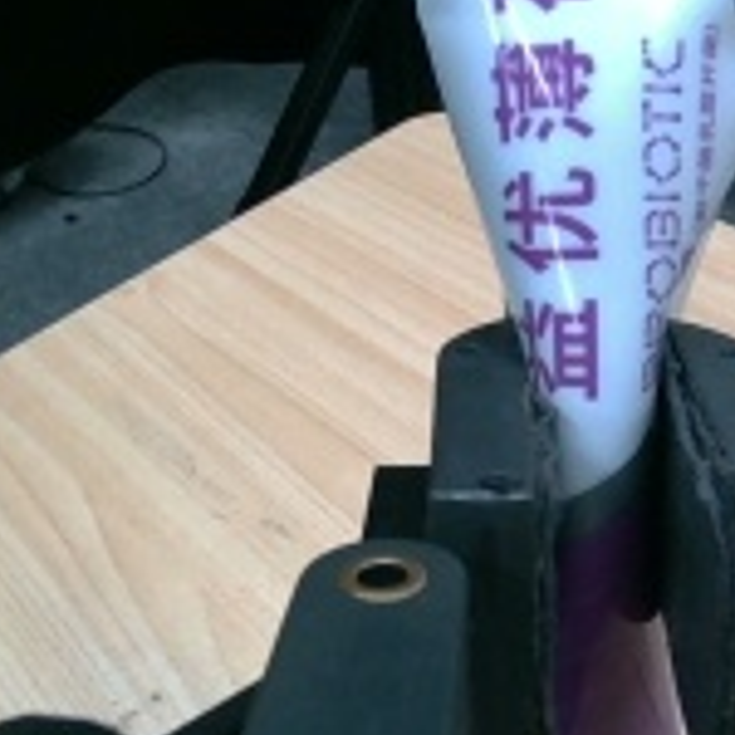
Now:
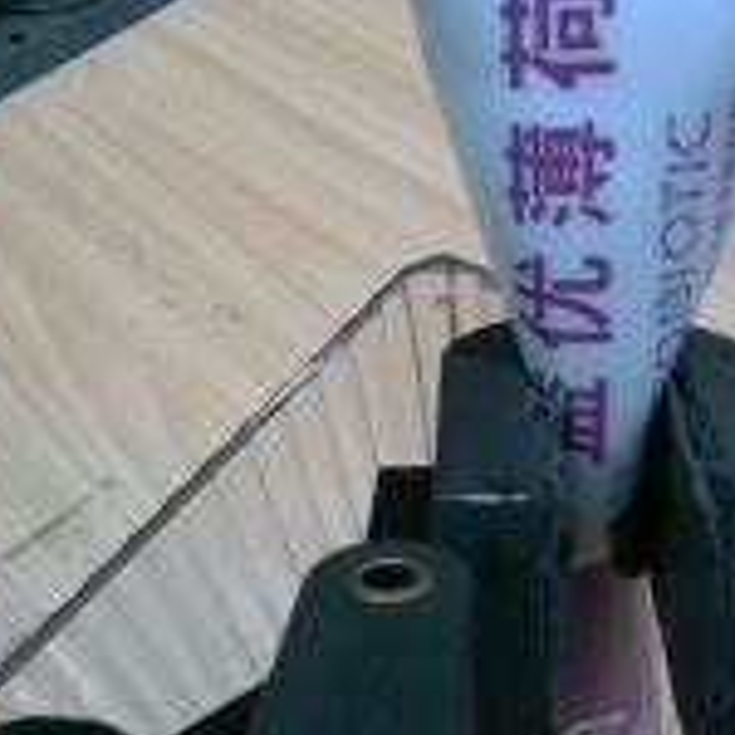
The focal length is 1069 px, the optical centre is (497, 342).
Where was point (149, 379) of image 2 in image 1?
[197, 592]
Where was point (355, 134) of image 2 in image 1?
[396, 350]
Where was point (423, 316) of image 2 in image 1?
hidden
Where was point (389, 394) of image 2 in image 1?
hidden
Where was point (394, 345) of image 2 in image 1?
hidden
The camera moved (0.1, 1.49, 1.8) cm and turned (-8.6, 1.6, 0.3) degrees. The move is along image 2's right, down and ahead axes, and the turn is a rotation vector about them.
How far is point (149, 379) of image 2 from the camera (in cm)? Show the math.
Match in image 1: (197, 592)
Lens distortion: small
Corrected for the turn = (197, 592) rotated by (8.6, -1.6, -0.3) degrees = (173, 430)
Disparity in y = 430 - 379 = 51 px
Pixels from centre = 430 - 342 = 88 px
Depth = (focal length * move down - pixels from centre * move ahead) / disparity = (1069 * 1.49 - 88 * 1.8) / 51 = (1592.81 - 158.4) / 51 = 1434.41 / 51 = 28.1 cm
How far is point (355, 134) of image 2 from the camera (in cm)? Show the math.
Match in image 1: (396, 350)
Lens distortion: small
Corrected for the turn = (396, 350) rotated by (8.6, -1.6, -0.3) degrees = (364, 189)
Disparity in y = 189 - 134 = 55 px
Pixels from centre = 189 - 342 = -153 px
Depth = (focal length * move down - pixels from centre * move ahead) / disparity = (1069 * 1.49 - (-153) * 1.8) / 55 = (1592.81 - (-275.4)) / 55 = 1868.21 / 55 = 34.0 cm
